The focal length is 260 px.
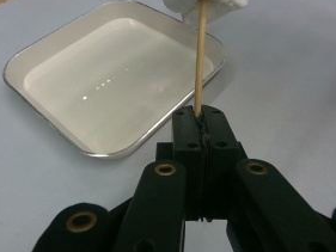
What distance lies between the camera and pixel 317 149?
0.599 ft

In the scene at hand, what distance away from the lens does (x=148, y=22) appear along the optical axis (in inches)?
10.56

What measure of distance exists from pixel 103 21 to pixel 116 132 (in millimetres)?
142

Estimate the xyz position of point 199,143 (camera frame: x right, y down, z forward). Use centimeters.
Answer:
(1.0, 0.6, 8.1)

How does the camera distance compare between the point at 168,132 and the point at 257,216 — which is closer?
the point at 257,216

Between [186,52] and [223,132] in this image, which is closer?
[223,132]

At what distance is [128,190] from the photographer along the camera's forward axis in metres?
0.174

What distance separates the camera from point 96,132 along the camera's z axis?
200mm

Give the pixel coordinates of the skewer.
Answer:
(200, 52)

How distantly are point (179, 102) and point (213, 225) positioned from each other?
93 millimetres

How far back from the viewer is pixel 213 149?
7.6 cm

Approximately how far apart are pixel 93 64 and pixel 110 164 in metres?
0.108

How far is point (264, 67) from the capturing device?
0.758 ft

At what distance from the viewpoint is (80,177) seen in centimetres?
18.1

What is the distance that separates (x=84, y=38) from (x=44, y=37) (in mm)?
38

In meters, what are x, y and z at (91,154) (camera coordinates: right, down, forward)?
(-0.050, 0.019, 0.172)

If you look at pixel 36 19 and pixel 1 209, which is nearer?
pixel 1 209

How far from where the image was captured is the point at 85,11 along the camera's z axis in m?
0.298
